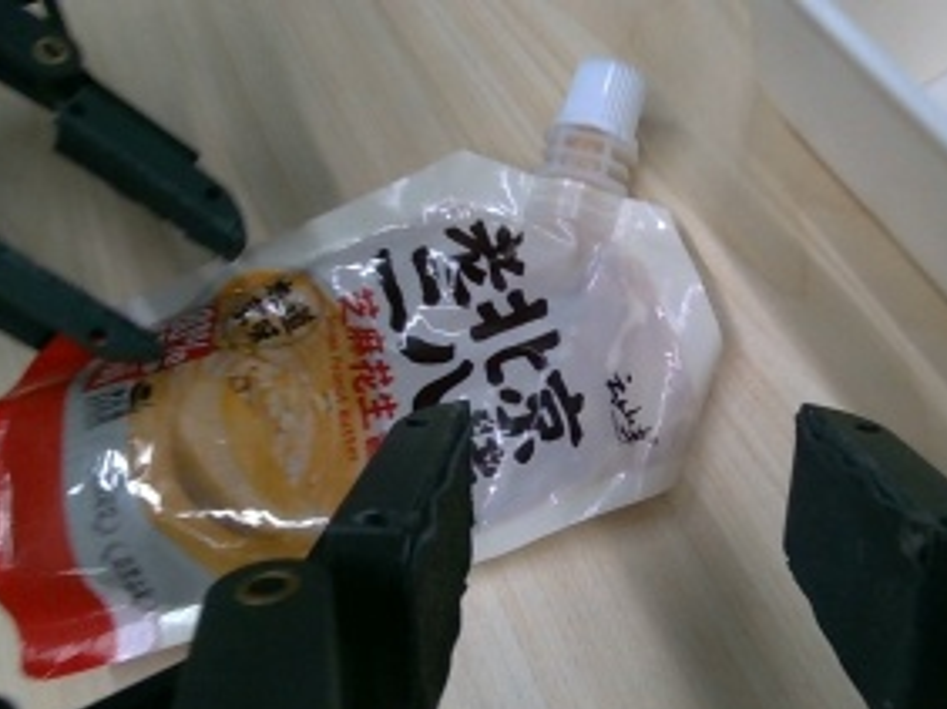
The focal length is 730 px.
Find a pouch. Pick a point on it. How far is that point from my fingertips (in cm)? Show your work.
Where the fingertips would meet: at (617, 445), depth ≈ 11.2 cm
Pouch: at (354, 404), depth ≈ 15.6 cm
Ahead = object depth - fingertip depth = 15.6 - 11.2 = 4.4 cm
Right of the fingertips ≈ -5.3 cm
Down from the fingertips ≈ -0.6 cm
Straight-line distance = √(ahead² + right² + down²) = √(4.4² + (-5.3)² + (-0.6)²) = 6.9 cm
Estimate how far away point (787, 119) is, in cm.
16.3
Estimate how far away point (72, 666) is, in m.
0.151
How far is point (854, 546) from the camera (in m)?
0.082
